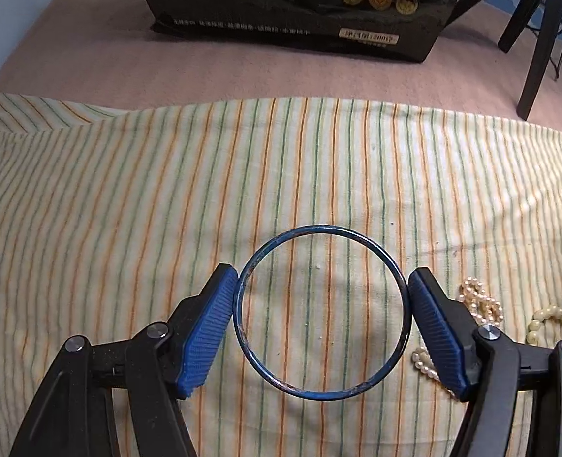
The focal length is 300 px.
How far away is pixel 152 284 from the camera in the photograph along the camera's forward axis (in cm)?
13.6

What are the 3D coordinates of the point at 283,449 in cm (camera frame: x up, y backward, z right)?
(-10.2, -11.2, -0.3)

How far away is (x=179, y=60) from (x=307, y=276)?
17.4 cm

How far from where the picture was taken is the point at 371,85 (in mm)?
189

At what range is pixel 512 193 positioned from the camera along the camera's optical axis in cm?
16.0

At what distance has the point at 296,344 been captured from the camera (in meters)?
0.13

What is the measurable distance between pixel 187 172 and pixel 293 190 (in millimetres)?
58

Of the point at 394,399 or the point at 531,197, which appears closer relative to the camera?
the point at 394,399

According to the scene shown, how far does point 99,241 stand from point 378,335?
0.15 m

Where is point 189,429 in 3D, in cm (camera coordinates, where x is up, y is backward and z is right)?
(-9.4, -11.4, -4.5)

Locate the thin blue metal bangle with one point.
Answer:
(321, 314)

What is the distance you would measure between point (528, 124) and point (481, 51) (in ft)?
0.37

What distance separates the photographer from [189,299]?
9.4 cm

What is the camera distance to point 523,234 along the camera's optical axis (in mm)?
150

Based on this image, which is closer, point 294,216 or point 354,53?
point 294,216

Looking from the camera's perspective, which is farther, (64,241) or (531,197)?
(531,197)

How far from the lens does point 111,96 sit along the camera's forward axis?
0.574ft

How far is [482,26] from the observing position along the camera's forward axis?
24.8 centimetres

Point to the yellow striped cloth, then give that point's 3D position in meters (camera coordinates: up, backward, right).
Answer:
(123, 227), at (-0.001, -0.144, -0.083)
